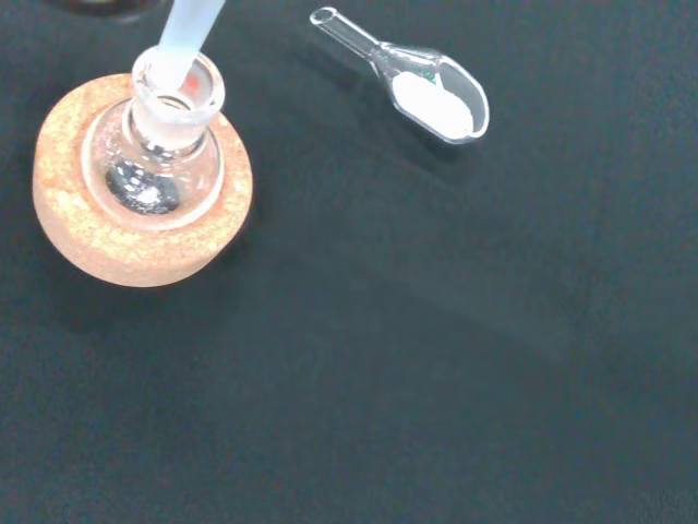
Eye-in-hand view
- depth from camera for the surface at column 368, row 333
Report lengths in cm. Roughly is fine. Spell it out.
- Thirty-one centimetres
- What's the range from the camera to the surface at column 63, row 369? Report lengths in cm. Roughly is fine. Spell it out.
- Twenty-five centimetres
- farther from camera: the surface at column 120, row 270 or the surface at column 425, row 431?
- The surface at column 425, row 431
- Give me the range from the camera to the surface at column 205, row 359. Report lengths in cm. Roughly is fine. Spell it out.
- Twenty-seven centimetres
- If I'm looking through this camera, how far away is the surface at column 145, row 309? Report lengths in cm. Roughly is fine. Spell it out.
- Twenty-seven centimetres
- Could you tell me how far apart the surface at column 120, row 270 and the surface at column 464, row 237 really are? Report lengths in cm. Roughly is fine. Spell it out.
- Eighteen centimetres
